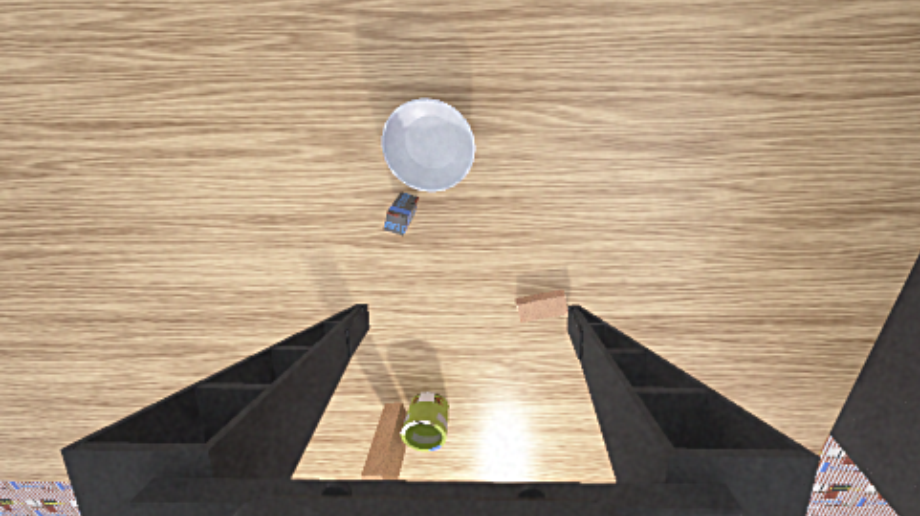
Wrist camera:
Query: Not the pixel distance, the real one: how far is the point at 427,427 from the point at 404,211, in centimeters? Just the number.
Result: 31.9
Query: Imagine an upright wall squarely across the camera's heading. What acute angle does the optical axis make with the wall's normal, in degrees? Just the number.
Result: 60
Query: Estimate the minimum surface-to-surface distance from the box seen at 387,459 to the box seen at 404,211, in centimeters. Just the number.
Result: 27.1
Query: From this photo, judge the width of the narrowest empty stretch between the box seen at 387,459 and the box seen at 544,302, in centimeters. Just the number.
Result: 20.7
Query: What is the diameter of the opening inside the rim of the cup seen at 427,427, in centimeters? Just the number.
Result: 4.6
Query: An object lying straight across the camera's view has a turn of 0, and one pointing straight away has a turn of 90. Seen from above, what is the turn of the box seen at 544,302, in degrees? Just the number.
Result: 16
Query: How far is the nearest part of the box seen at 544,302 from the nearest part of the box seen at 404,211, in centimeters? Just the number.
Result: 14.6
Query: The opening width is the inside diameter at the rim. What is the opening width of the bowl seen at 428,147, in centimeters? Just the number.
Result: 8.0
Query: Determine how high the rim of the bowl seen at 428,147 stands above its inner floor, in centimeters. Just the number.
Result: 1.9
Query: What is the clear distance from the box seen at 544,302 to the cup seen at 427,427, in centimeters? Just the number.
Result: 16.2
